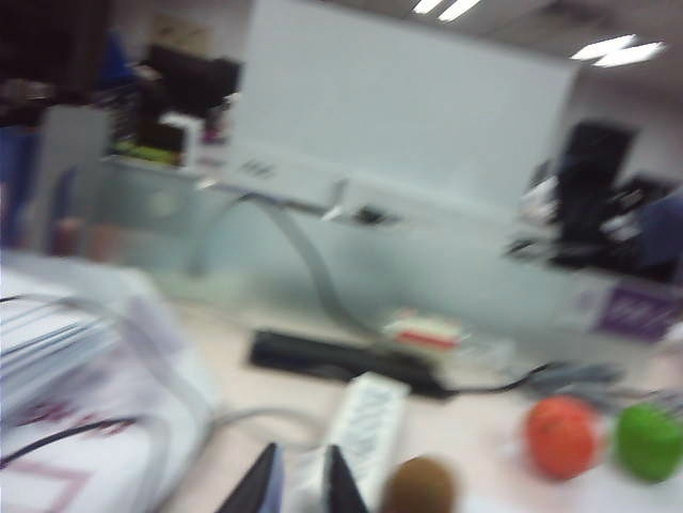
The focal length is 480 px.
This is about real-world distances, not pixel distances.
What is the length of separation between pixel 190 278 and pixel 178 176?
143mm

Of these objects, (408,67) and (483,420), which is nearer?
(483,420)

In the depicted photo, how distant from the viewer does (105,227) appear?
656 millimetres

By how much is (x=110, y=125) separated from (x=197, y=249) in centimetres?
18.9

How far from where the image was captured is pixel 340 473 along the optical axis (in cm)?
8.6

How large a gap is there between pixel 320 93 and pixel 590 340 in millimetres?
594

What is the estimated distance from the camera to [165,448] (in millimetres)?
366

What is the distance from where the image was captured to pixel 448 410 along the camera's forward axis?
1.924ft

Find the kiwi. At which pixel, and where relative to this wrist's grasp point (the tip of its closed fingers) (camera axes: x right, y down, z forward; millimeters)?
(419, 485), offset (63, 137, 280)

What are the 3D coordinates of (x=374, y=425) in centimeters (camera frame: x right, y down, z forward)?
(2.2, 15.6, 45.2)

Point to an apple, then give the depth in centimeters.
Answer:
(647, 442), 52.6 centimeters

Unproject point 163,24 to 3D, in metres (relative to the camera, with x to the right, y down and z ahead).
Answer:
(-1.827, -2.285, 4.764)

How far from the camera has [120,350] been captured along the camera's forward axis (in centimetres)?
45.6

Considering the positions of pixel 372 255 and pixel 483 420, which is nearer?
pixel 483 420

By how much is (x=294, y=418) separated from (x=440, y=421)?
0.577 feet

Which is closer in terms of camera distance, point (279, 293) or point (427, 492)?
point (427, 492)

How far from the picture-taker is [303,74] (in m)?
0.825

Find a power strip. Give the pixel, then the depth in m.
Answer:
(368,416), 0.466 m

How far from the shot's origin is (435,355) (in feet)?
2.220

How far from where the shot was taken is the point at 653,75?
498.3cm
